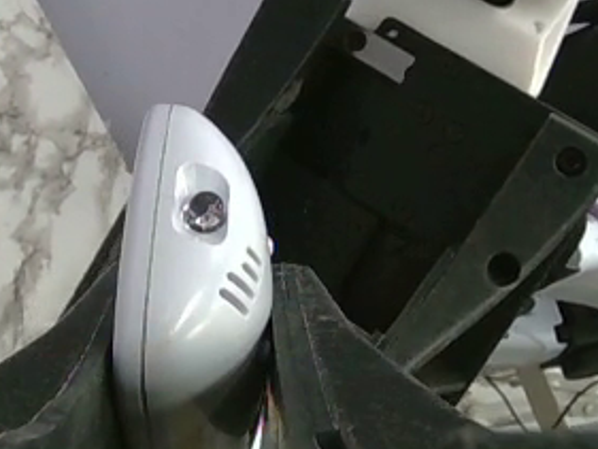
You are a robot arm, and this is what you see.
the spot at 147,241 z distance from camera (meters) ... 0.11
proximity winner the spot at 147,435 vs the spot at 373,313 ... spot at 147,435
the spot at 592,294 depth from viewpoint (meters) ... 0.48
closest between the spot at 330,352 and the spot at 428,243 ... spot at 330,352
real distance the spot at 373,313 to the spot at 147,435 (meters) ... 0.14
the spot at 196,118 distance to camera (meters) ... 0.12
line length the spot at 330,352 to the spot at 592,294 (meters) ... 0.42
